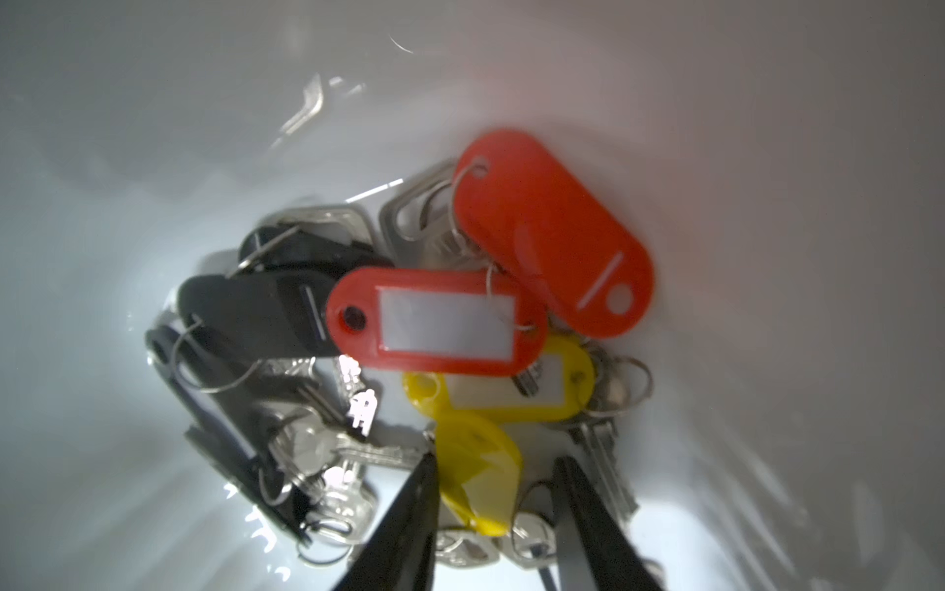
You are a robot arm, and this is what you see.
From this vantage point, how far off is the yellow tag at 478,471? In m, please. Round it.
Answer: 0.08 meters
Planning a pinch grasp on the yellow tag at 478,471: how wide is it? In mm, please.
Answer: 22 millimeters
